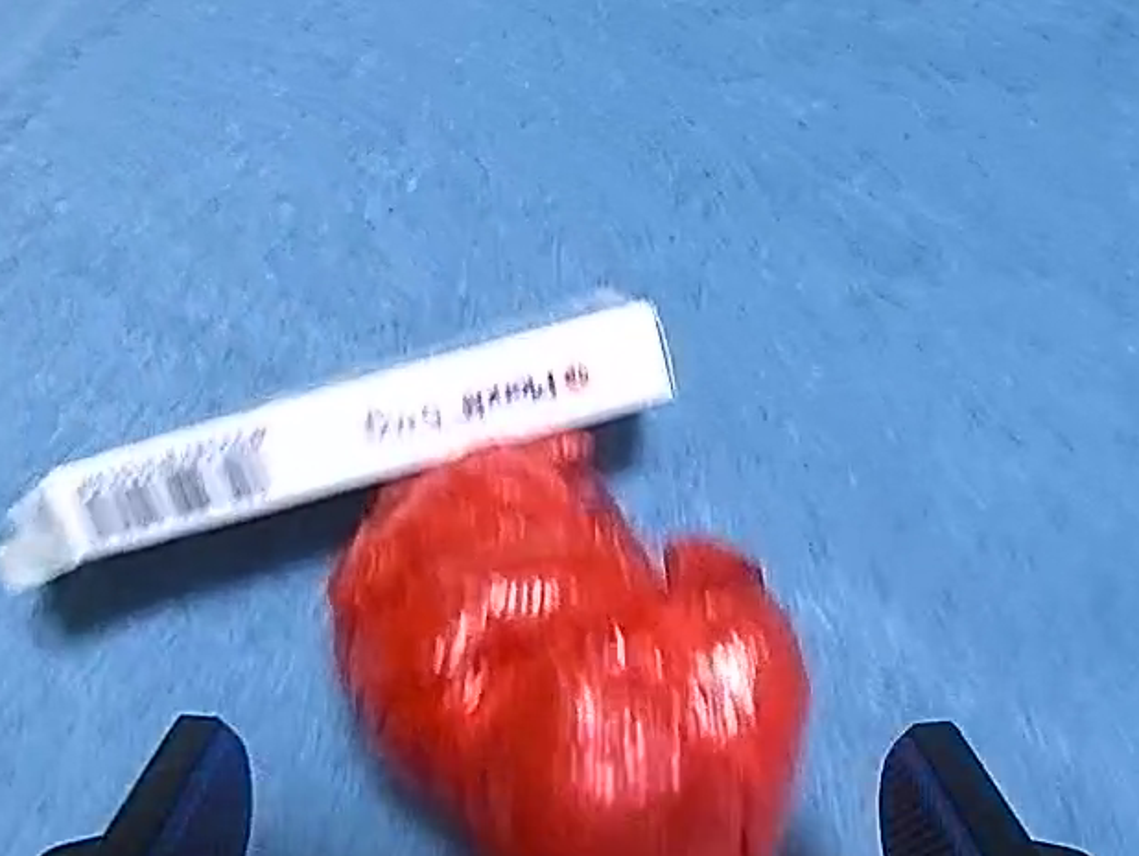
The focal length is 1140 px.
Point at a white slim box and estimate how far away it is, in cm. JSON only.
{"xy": [336, 451], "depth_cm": 16.9}
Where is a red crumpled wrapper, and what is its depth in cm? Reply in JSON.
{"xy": [585, 709], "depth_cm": 13.1}
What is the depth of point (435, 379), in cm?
17.2
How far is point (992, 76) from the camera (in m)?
0.256
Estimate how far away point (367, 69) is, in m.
0.308
